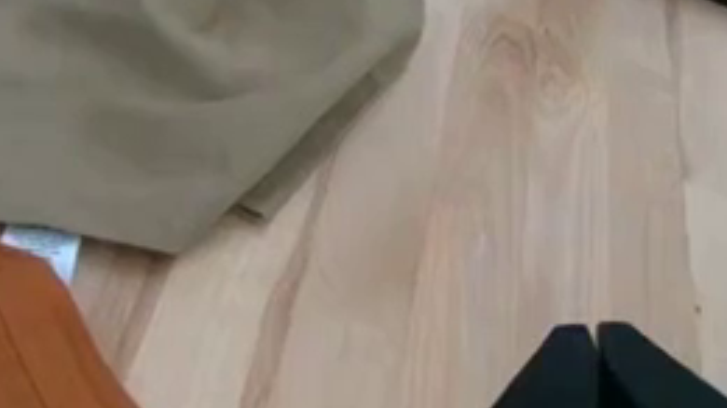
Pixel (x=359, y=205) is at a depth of 399 mm.
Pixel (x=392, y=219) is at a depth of 401 mm.
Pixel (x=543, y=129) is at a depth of 475 mm.
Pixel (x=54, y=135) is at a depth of 365 mm.
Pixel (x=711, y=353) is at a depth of 407 mm.
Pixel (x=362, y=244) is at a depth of 386 mm.
